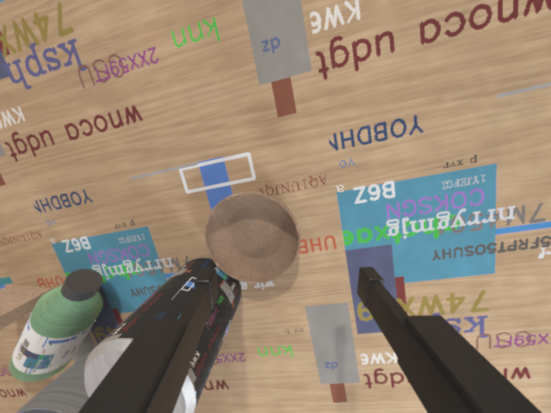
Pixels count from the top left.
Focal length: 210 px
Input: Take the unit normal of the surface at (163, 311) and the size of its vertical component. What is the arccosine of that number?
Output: 90°
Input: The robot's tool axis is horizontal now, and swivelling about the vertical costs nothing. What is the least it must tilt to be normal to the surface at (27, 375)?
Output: 70°
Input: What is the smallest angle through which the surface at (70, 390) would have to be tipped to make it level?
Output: 87°
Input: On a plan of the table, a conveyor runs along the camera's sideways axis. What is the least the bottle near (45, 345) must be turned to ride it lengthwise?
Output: 53°
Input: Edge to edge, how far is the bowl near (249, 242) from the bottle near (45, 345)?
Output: 5.1 inches
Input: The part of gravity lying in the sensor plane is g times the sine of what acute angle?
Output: 15°
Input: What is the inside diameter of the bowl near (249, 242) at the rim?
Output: 3.3 inches
